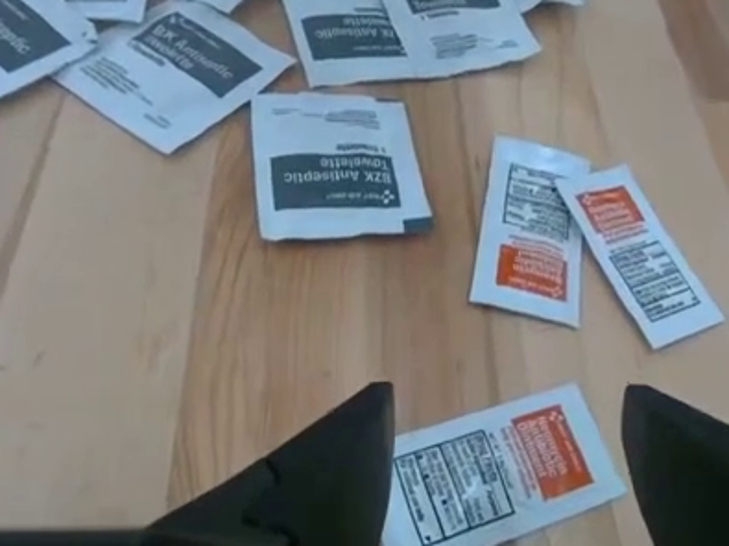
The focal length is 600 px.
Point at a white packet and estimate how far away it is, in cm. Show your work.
Location: (508, 469)
Opposite edges: (463, 418), (511, 540)
Size in the image = √((511 − 463)² + (540 − 418)²) = 131 px
Real size ≈ 3.1 cm
Depth = focal length × real size ÷ size in the image = 600 × 3.1 ÷ 131 = 14.2 cm
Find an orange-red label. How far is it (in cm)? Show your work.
Location: (545, 432)
Opposite edges: (535, 411), (569, 491)
Size in the image = √((569 − 535)² + (491 − 411)²) = 87 px
Real size ≈ 2.2 cm
Depth = focal length × real size ÷ size in the image = 600 × 2.2 ÷ 87 = 15.2 cm
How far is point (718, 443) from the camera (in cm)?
8.0
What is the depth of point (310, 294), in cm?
16.1
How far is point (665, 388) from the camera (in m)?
0.17
